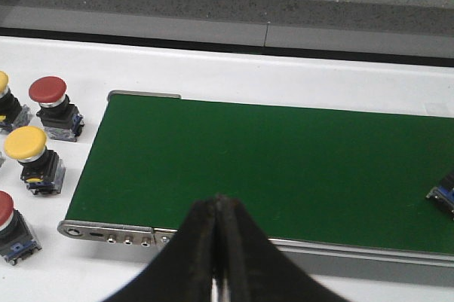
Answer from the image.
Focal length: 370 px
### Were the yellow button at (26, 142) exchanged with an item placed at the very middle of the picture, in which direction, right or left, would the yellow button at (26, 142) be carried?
Right.

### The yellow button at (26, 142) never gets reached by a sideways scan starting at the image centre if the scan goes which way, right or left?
Right.

